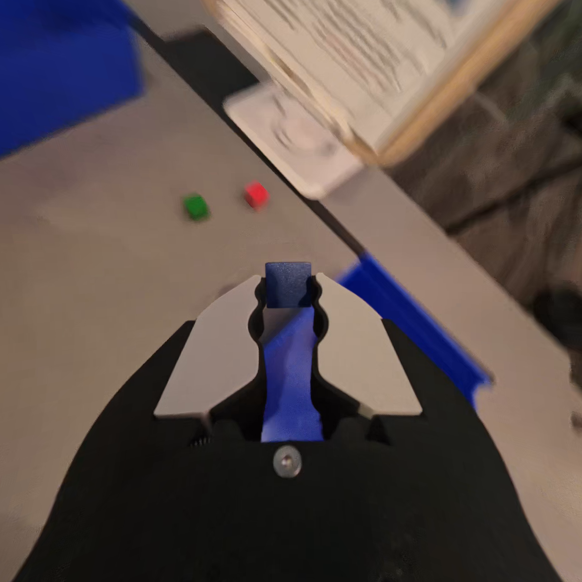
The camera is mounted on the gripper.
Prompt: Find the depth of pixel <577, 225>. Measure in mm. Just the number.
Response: 1785

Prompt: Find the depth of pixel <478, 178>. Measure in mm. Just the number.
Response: 1661

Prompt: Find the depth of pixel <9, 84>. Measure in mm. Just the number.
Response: 265

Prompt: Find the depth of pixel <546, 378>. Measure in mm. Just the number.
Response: 436

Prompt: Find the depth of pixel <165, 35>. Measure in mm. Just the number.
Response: 429

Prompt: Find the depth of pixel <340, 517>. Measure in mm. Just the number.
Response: 43

